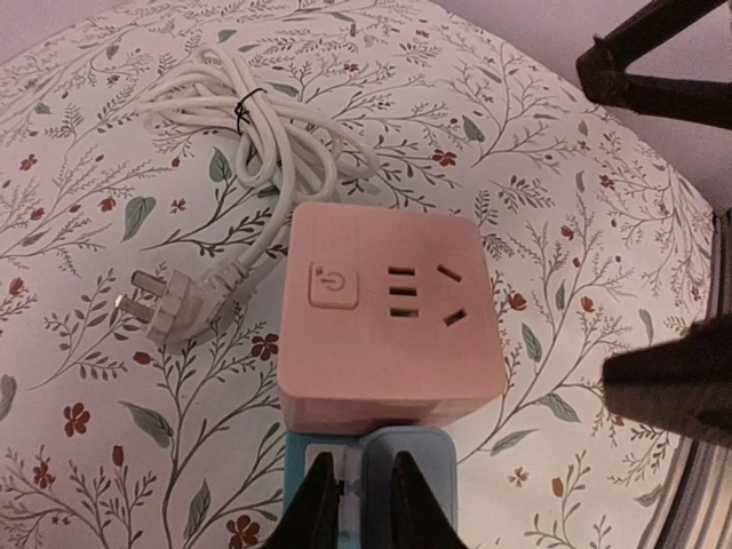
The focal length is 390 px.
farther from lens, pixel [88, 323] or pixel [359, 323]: pixel [88, 323]
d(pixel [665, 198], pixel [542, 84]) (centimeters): 18.0
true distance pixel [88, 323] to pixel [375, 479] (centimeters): 16.8
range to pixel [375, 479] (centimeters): 9.2
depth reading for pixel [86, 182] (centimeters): 21.0
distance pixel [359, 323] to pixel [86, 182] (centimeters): 22.6
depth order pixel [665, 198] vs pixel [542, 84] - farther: pixel [542, 84]
